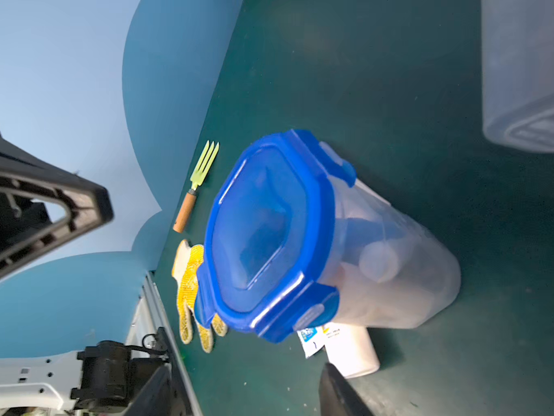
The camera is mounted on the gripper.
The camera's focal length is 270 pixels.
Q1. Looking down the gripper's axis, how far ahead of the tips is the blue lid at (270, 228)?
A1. 44 mm

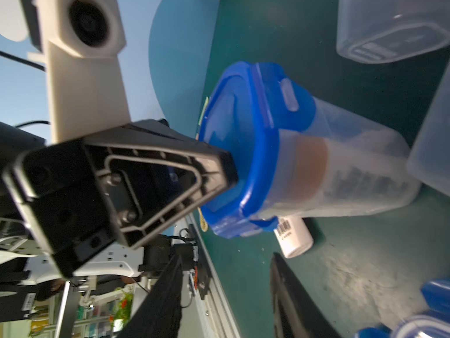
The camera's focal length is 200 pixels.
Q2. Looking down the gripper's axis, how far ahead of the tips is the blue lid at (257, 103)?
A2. 25 mm

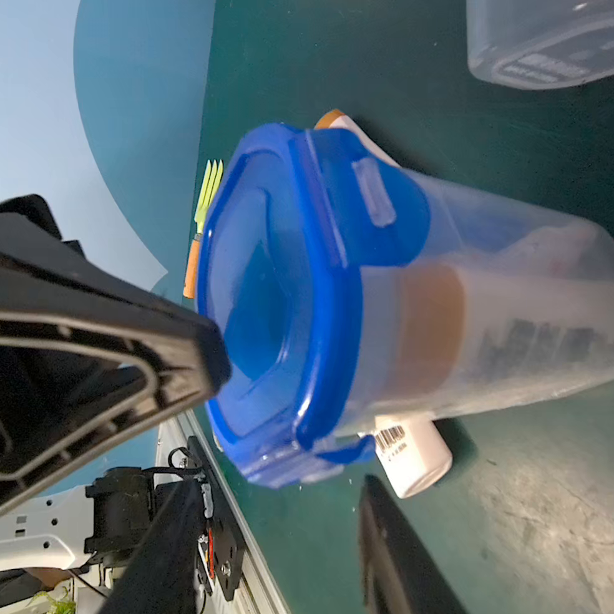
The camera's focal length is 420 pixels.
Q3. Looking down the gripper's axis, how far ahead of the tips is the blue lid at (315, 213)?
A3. 27 mm

